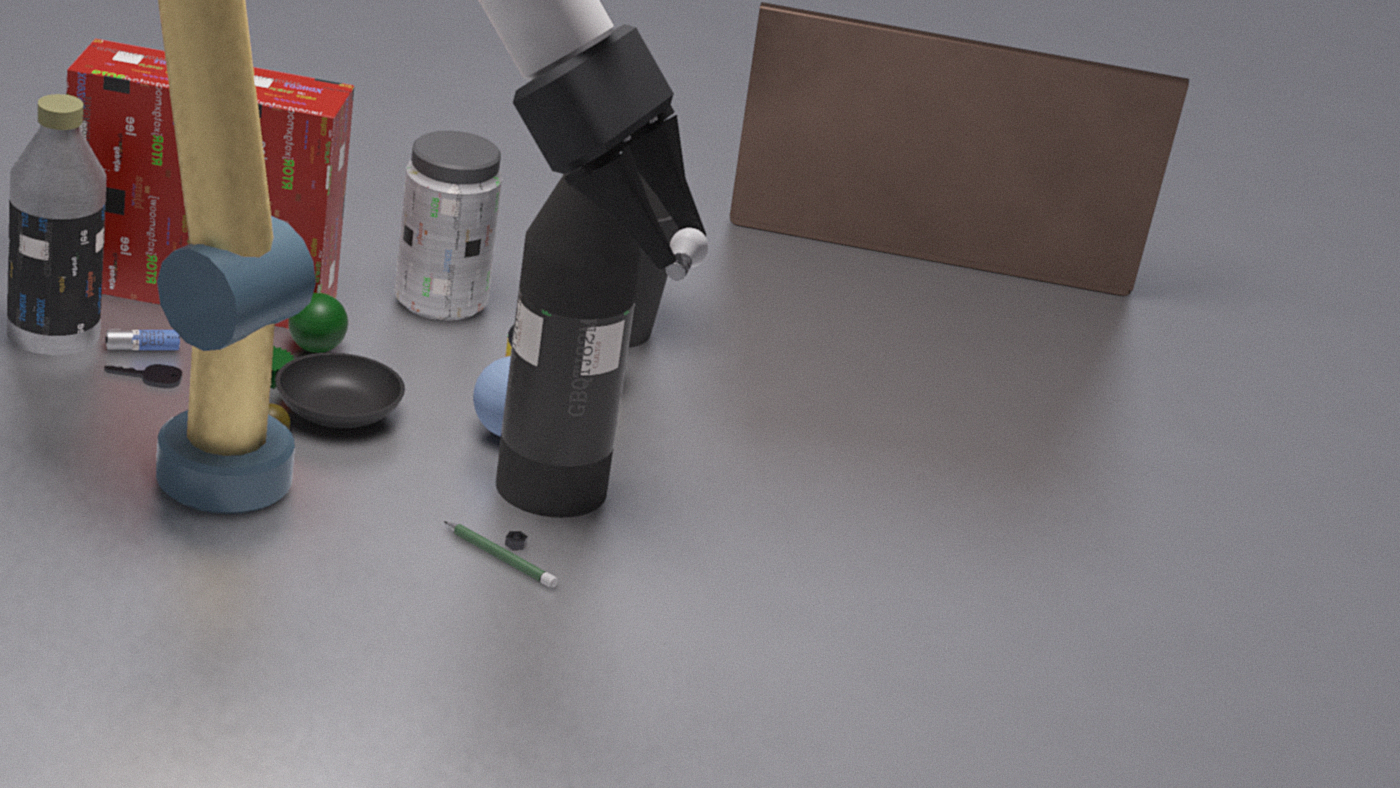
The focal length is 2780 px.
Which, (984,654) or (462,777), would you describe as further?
(984,654)

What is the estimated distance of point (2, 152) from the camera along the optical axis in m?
2.210

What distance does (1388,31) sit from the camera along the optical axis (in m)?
2.919

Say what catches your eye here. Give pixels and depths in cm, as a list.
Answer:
- pen [503, 554]: 178.7 cm
- jar [448, 225]: 202.2 cm

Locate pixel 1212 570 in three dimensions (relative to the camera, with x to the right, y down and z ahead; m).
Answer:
(0.351, 0.121, 1.906)

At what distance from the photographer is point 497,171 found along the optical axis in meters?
2.031

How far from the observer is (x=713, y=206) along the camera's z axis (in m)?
2.307

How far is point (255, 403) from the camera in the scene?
5.843 ft

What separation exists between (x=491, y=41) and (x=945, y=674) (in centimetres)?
100.7

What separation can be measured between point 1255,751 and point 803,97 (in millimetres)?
701

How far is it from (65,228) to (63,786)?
19.61 inches

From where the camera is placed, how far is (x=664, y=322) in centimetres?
211.3

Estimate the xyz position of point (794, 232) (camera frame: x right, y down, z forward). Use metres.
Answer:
(0.077, -0.132, 2.274)

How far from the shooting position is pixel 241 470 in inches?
70.08

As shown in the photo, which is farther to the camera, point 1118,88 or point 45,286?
point 1118,88

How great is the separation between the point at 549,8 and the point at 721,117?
98.3cm

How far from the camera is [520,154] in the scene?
234.4 centimetres

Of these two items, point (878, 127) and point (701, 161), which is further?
point (701, 161)
